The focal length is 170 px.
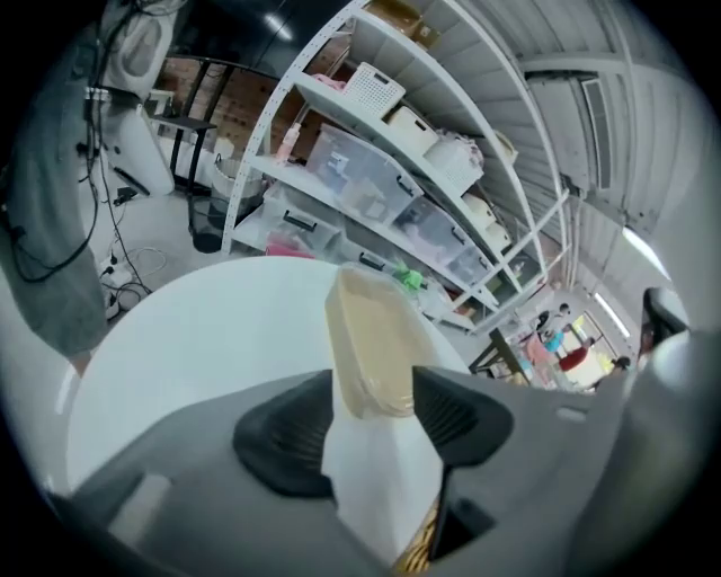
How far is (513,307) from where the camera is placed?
2096 mm

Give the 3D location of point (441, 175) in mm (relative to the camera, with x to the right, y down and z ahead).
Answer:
(390, -598, 758)

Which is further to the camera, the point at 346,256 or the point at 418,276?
the point at 418,276

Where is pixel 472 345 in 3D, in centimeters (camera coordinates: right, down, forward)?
(155.5, 84.2, 220.6)

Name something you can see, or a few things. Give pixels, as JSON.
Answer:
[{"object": "table", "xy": [204, 337]}, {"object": "tray", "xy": [367, 328]}]

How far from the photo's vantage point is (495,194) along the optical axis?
1.25m

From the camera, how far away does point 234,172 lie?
927 mm

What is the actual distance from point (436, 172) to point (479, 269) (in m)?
0.92

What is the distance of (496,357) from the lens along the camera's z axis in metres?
1.00

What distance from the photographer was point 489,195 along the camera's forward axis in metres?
1.39

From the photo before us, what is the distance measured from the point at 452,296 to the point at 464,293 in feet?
0.73

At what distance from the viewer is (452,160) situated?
715 millimetres

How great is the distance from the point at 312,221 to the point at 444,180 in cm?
73.2

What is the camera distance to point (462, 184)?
2.691 ft

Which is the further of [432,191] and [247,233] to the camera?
[432,191]

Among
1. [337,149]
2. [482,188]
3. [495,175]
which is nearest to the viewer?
[337,149]

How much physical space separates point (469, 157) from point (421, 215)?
1.548ft

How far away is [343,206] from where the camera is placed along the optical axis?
760 mm
